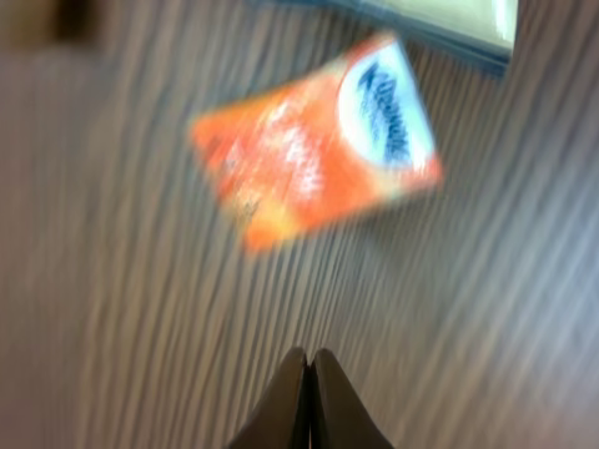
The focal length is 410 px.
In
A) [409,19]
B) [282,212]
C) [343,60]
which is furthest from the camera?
[282,212]

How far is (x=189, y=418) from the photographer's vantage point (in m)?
0.210

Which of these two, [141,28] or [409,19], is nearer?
[409,19]

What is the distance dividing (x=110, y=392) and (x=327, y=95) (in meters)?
0.185

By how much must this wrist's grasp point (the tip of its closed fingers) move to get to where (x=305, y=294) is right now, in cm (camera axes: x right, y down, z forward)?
(0.1, -0.3, 8.3)

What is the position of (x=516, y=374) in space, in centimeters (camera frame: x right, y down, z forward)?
(9.6, 6.7, 17.6)

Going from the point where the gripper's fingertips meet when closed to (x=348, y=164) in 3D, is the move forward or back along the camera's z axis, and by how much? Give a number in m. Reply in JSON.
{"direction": "forward", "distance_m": 0.060}

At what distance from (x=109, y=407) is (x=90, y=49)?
177 millimetres

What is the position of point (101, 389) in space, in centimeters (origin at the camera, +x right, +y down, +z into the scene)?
(-10.3, 8.7, 21.3)

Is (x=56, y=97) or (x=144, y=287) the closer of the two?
(x=56, y=97)

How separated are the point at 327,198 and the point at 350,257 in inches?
1.08

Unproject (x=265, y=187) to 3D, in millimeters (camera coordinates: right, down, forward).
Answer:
(-14, -15, 164)

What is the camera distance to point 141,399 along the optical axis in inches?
8.32

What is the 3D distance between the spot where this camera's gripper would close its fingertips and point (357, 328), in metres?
0.089

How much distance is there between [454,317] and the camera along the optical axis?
0.171 metres

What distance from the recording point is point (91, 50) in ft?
0.520

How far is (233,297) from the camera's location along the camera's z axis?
0.184 meters

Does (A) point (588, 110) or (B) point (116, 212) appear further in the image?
(B) point (116, 212)

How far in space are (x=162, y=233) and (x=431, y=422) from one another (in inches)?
5.99

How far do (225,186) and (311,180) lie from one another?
1.43 inches

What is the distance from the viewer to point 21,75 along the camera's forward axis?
0.544 ft

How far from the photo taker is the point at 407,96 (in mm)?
146

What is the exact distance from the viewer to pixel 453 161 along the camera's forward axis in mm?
152

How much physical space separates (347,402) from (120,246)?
5.83 inches

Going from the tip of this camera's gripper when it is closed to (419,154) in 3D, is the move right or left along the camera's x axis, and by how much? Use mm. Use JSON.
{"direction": "right", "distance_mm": 44}

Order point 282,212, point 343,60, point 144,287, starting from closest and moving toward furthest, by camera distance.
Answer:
point 343,60 → point 282,212 → point 144,287

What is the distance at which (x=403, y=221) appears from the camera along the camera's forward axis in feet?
0.531
